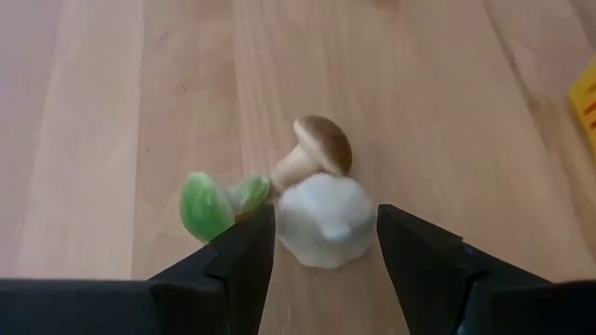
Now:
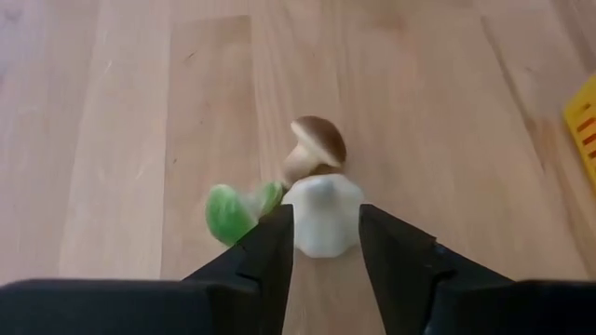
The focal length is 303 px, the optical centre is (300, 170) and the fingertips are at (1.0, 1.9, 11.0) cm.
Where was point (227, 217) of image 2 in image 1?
[203, 209]
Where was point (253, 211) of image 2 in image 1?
[233, 206]
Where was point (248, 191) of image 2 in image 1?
[228, 182]
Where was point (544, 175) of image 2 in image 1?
[548, 158]
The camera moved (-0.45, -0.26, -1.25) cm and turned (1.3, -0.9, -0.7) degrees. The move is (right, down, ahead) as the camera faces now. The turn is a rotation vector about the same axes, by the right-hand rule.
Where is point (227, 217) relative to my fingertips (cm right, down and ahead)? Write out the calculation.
In image 1: (203, 209)
Lens distortion: small
Corrected for the turn = (203, 209) rotated by (-1.3, 0.9, 0.7) degrees = (207, 215)
Shift in x = 207 - 227 = -20 px
Pixels from centre = 207 - 300 = -93 px
Depth = (focal length · move right - pixels from centre · move ahead) / shift = (303 · (-0.45) - (-93) · (-1.25)) / (-20) = (-136.35 - 116.25) / (-20) = -252.6 / (-20) = 12.6 cm
Right of the camera = (x - centre x) · depth / focal length = (227 - 300) · 12.6 / 303 = -3.0 cm
Down from the camera = (y - centre y) · depth / focal length = (217 - 170) · 12.6 / 303 = 2.0 cm
Offset = (right, down, depth) - fingertips = (-3.0, 2.0, 12.6) - (1.0, 1.9, 11.0) = (-4.0, 0.1, 1.6) cm
Between the fingers? no
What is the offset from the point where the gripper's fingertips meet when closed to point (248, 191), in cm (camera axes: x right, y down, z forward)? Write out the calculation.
In image 1: (228, 182)
Lens distortion: small
Corrected for the turn = (228, 182) rotated by (-1.3, 0.9, 0.7) degrees = (233, 188)
Shift in x = 233 - 248 = -15 px
Pixels from centre = 233 - 300 = -67 px
Depth = (focal length · move right - pixels from centre · move ahead) / shift = (303 · (-0.45) - (-67) · (-1.25)) / (-15) = (-136.35 - 83.75) / (-15) = -220.1 / (-15) = 14.7 cm
Right of the camera = (x - centre x) · depth / focal length = (248 - 300) · 14.7 / 303 = -2.5 cm
Down from the camera = (y - centre y) · depth / focal length = (191 - 170) · 14.7 / 303 = 1.0 cm
Offset = (right, down, depth) - fingertips = (-2.5, 1.0, 14.7) - (1.0, 1.9, 11.0) = (-3.5, -0.9, 3.7) cm
Between the fingers? no
